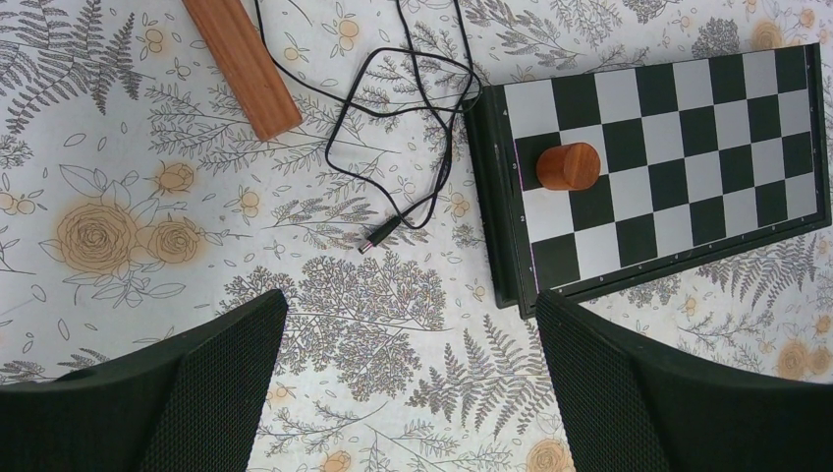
- From the camera's view, to catch the wooden cylinder at (568,167) before it topples sideways into the wooden block at (276,102), put the support on its right or left side?
- left
- If the wooden block at (276,102) tows the wooden cylinder at (568,167) behind it, which way is the pair heading in the image, right or left?
- left
